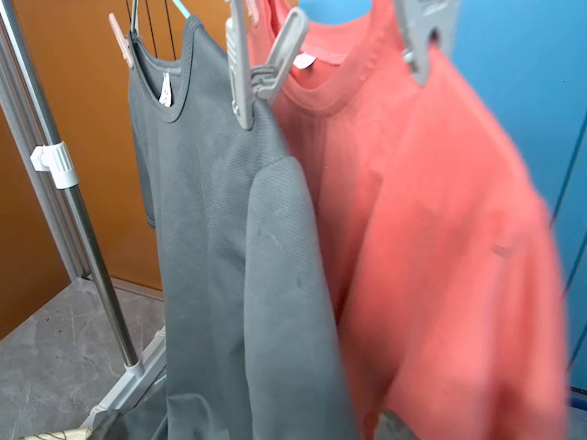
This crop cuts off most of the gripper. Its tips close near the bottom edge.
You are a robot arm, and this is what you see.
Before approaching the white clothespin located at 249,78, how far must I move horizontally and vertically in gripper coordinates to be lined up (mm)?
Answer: left: 3 mm / up: 67 mm
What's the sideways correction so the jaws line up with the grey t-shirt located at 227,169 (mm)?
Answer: left: 16 mm
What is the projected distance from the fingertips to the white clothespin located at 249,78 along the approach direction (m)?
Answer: 0.128 m
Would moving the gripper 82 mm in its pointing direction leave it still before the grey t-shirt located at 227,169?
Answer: yes
